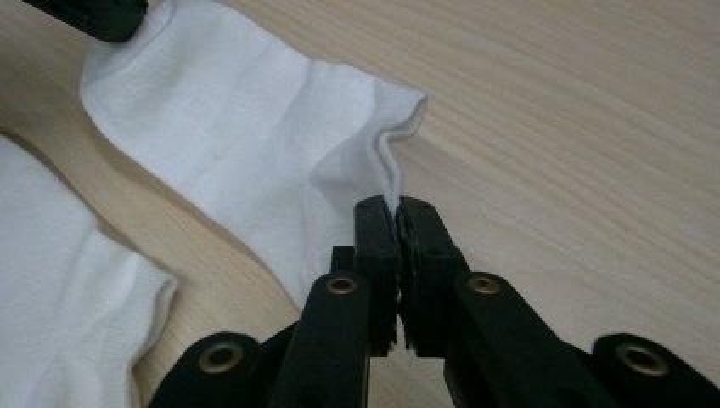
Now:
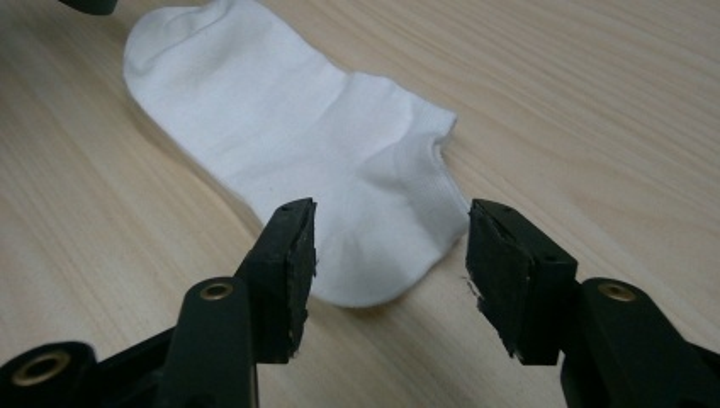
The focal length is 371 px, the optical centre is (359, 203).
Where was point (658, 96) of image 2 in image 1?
[546, 131]
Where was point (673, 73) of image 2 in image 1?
[563, 104]
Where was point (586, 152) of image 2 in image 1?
[468, 201]
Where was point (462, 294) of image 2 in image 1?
hidden
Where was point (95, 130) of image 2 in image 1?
out of view
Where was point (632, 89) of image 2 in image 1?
[521, 125]
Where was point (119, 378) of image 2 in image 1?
on the gripper
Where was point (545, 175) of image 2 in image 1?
hidden
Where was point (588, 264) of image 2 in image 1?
hidden
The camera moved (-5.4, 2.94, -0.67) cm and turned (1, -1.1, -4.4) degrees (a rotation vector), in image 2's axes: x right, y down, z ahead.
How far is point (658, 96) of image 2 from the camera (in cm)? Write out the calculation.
Match in image 1: (546, 131)
Lens distortion: small
With the camera's turn undone = (546, 131) rotated by (-1, 1.1, 4.4) degrees = (559, 152)
Shift in x = 559 − 658 = -99 px
Pixels from centre = 559 − 359 = 200 px
Depth = (focal length × move right − pixels from centre × move ahead) / shift = (371 × (-5.4) − 200 × (-0.67)) / (-99) = (-2003.4 − (-134)) / (-99) = -1869.4 / (-99) = 18.9 cm
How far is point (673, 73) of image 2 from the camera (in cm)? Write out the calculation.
Match in image 1: (563, 104)
Lens distortion: small
With the camera's turn undone = (563, 104) rotated by (-1, 1.1, 4.4) degrees = (578, 126)
Shift in x = 578 − 673 = -95 px
Pixels from centre = 578 − 359 = 219 px
Depth = (focal length × move right − pixels from centre × move ahead) / shift = (371 × (-5.4) − 219 × (-0.67)) / (-95) = (-2003.4 − (-146.73)) / (-95) = -1856.67 / (-95) = 19.5 cm
